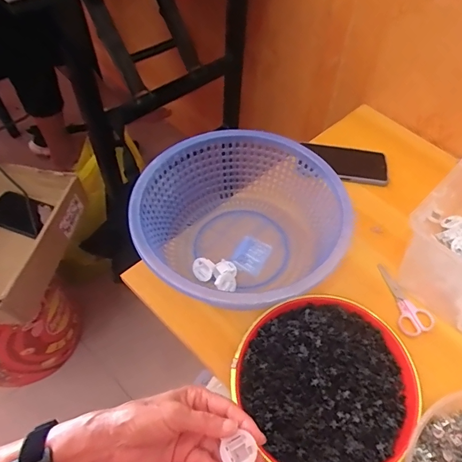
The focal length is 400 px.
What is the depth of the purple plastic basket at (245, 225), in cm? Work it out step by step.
Edges: (128, 219), (354, 219)
Real span: about 31.4 cm
Span in the image = 354 - 128 = 226 px
Distance from the camera = focal length * real span / span in the image = 400 * 31.4 / 226 = 55.6 cm
